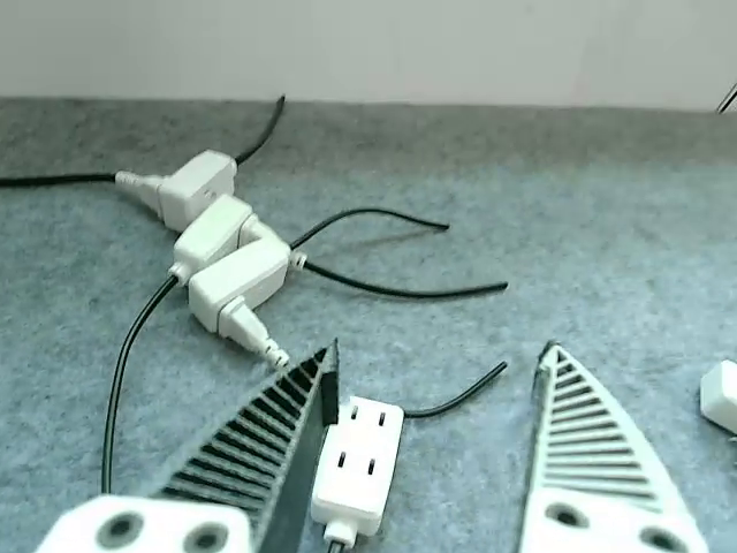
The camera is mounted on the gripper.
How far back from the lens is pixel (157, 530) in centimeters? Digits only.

7.0

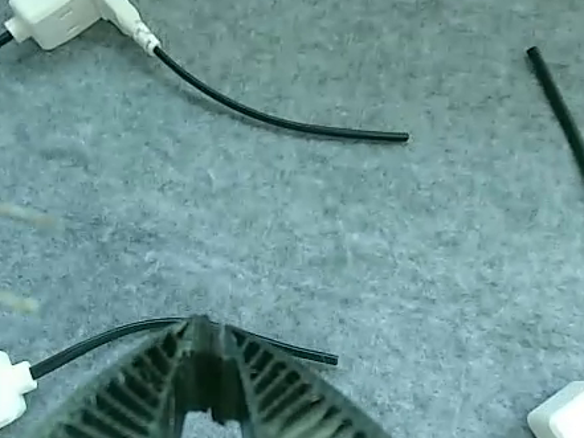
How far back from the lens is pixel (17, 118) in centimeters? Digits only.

27.4

